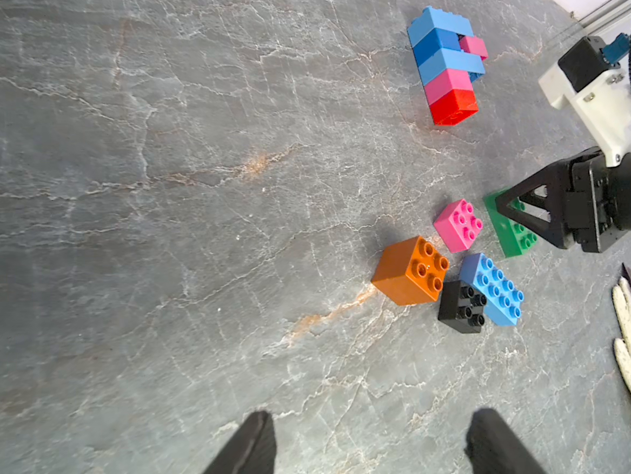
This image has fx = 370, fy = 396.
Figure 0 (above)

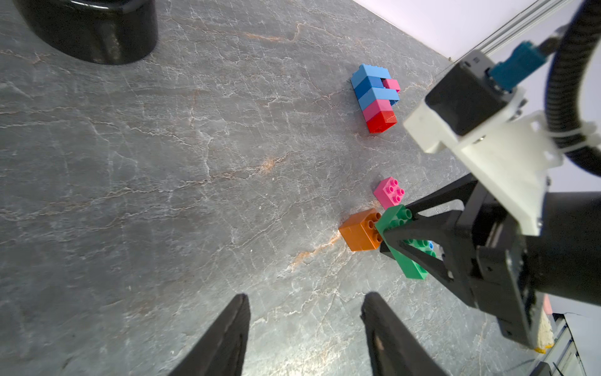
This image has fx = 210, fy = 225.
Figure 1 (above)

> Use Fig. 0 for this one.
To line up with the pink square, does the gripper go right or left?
right
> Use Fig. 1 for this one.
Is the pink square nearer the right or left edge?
right
